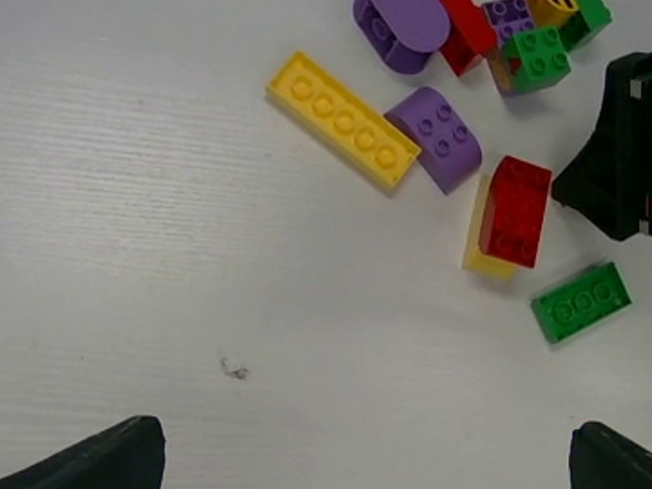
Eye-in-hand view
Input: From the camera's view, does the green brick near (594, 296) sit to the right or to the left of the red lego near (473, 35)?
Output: right
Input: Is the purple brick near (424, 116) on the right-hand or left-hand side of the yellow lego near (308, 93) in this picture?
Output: right
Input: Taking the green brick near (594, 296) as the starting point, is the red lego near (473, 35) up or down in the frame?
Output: up
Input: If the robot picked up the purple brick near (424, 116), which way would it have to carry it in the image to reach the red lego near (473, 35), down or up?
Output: up
